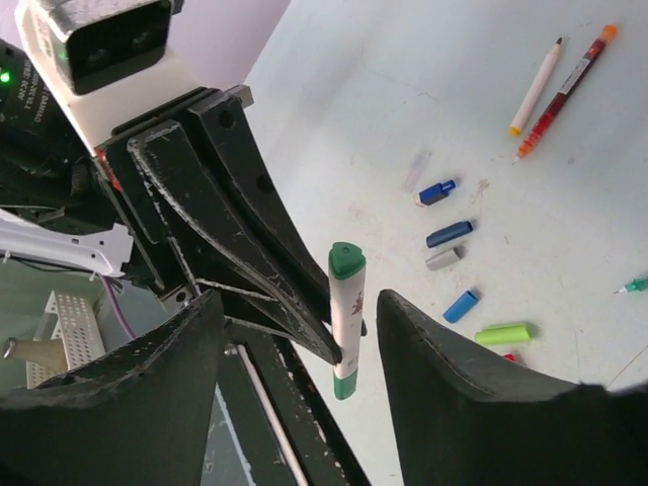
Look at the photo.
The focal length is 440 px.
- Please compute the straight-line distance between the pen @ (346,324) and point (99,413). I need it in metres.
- 0.123 metres
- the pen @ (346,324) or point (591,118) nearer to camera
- the pen @ (346,324)
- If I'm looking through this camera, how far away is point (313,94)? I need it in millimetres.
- 602 millimetres
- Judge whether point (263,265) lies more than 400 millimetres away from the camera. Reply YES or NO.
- NO
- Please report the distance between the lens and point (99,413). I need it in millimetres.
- 57 millimetres
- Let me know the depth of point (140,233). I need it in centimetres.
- 20.1 centimetres
